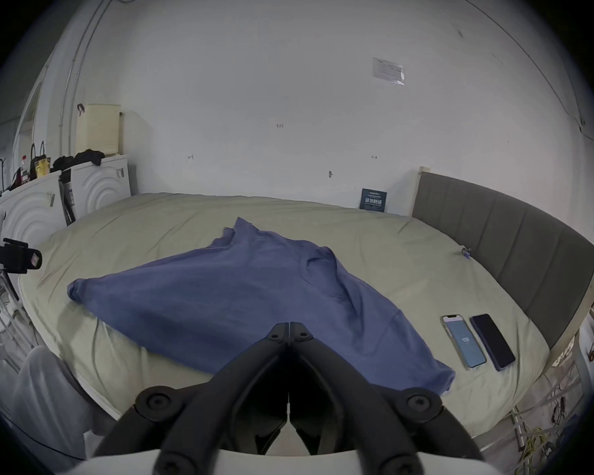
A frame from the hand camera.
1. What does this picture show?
A robotic gripper is positioned in front of a blue piece of clothing laid out on a bed.
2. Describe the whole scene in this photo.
A blue garment is spread out on a bed with a pale green sheet, with black gripper jaws reaching in from the bottom edge. Two phones lie on the right side of the bed near a grey padded headboard. Behind the bed is a white wall, with white appliances that look like washing machines on the left.
3. How distant is the shirt at pixel <247, 300> from pixel <363, 192>?
roughly 42.7 inches
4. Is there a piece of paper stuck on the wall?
Yes, there is.
